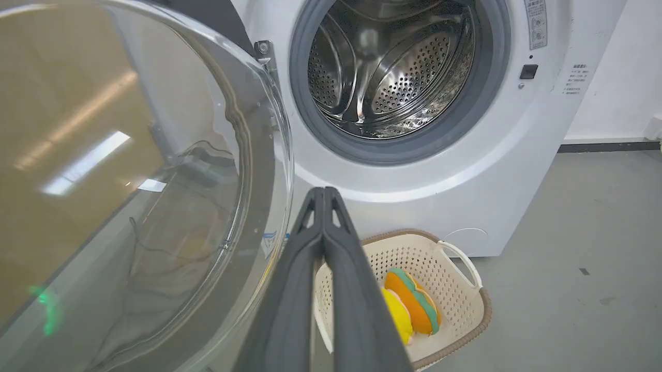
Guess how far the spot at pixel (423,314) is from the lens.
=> Around 0.496m.
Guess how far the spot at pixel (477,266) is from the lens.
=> Around 0.656m.
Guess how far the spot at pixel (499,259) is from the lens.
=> Around 0.667m.
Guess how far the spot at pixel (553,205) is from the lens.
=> Around 0.803m.
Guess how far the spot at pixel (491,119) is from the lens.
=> Around 0.441m.
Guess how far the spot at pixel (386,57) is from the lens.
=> Around 0.737m.
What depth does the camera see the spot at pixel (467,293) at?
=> Roughly 0.479m.
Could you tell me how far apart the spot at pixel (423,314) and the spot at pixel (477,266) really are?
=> Roughly 0.261m in a straight line.
